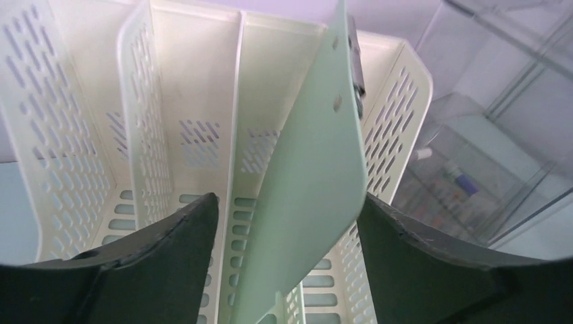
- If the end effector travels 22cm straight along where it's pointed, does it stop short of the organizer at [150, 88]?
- No
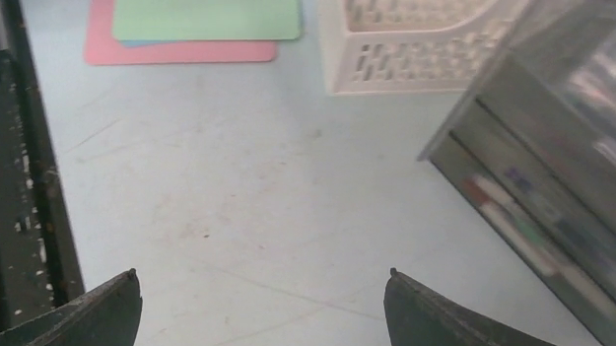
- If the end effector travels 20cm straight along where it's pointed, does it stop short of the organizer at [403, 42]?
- Yes
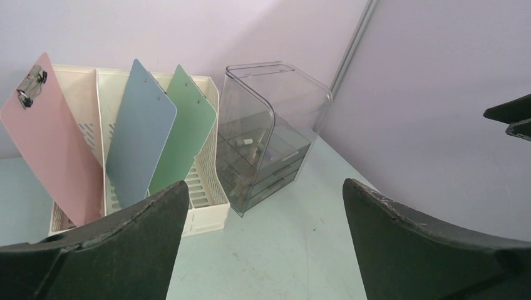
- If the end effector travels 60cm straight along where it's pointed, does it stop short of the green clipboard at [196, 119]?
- No
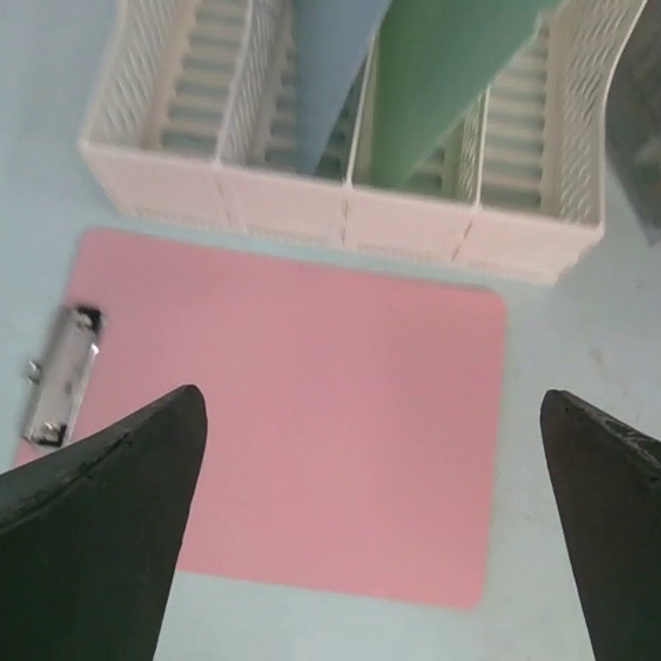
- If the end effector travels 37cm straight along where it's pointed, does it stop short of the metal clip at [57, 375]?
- No
